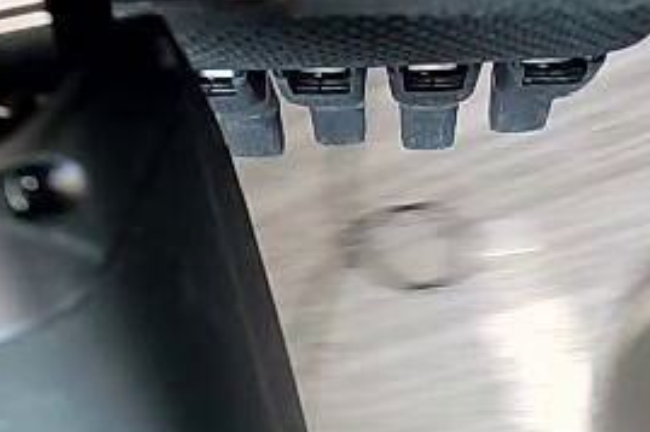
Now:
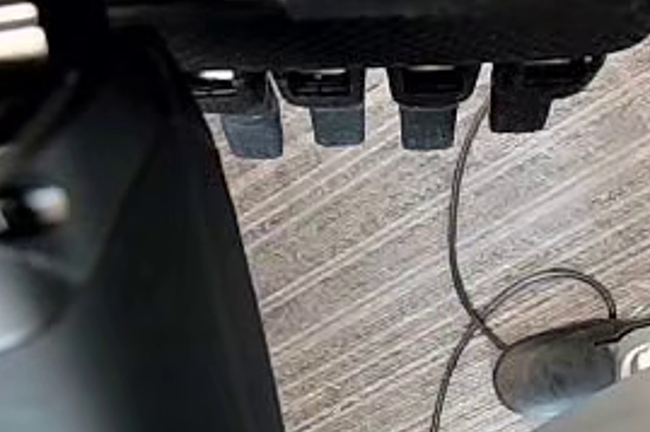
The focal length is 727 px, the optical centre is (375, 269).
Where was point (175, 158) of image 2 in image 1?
on the gripper
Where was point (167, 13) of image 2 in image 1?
on the gripper
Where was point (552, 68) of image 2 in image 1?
on the gripper
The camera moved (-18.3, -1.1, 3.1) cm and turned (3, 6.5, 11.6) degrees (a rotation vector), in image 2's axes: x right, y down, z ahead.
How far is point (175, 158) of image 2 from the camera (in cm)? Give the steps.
Match in image 1: it moves with the camera, so can't triangulate
Depth by eye: about 5.7 cm
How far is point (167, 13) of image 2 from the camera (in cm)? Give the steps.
Match in image 1: it moves with the camera, so can't triangulate
Depth by eye: about 7.3 cm
